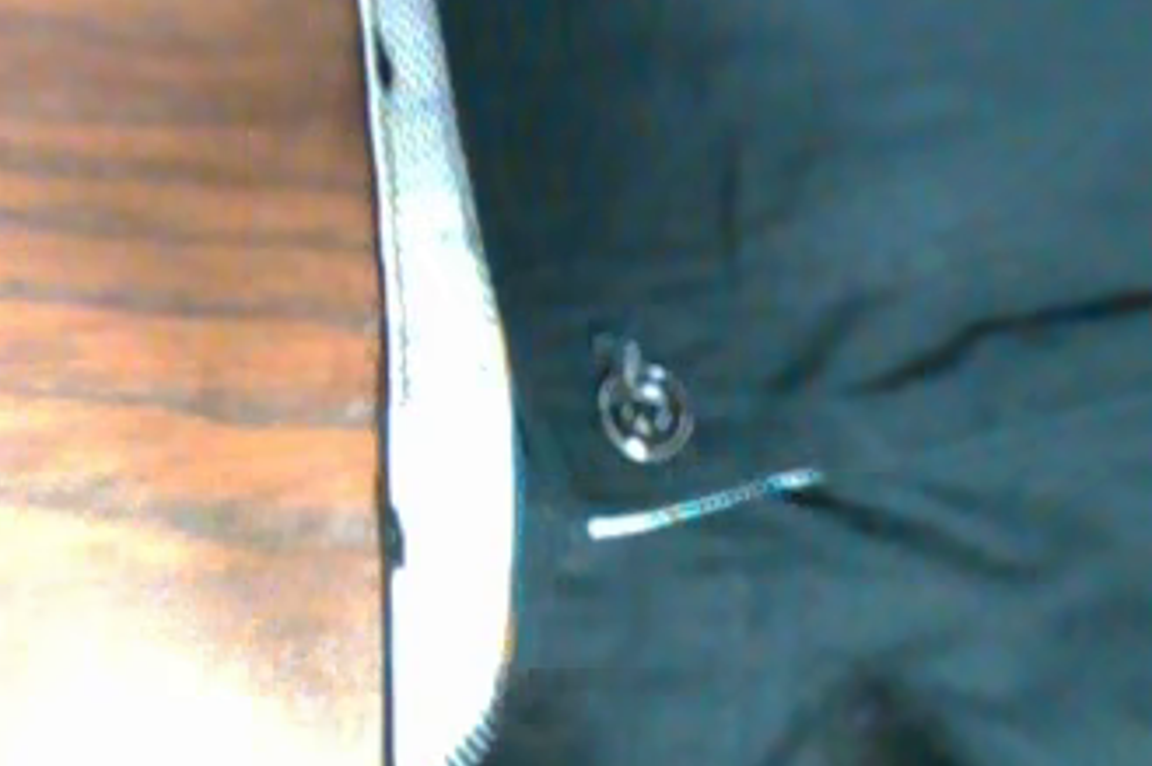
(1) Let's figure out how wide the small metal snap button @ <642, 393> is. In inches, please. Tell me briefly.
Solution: To fit around the small metal snap button @ <642, 393>, the fingers should spread 0.7 in.
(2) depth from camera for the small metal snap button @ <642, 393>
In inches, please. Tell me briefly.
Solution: The z-distance from the camera to the small metal snap button @ <642, 393> is 7.6 in.
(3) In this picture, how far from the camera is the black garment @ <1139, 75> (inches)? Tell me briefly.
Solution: Relative to the camera, the black garment @ <1139, 75> sits at a depth of 9.2 in.
